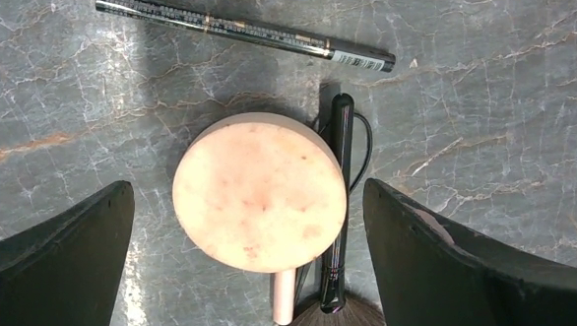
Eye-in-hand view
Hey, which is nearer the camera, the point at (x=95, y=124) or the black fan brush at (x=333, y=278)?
the point at (x=95, y=124)
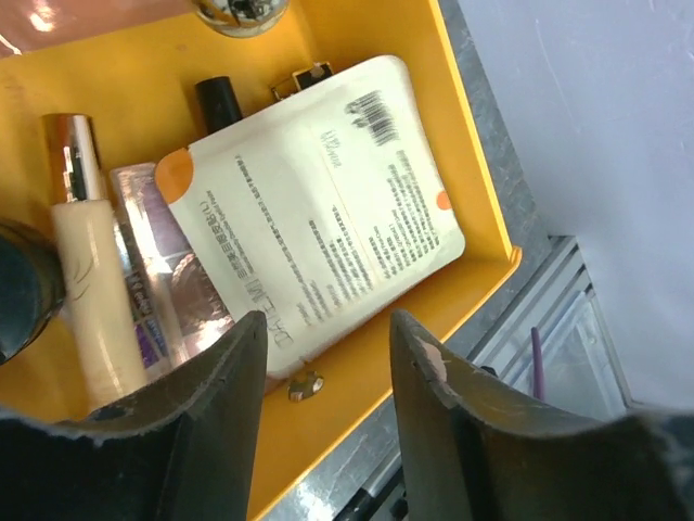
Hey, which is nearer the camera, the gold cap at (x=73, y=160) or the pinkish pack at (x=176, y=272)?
the gold cap
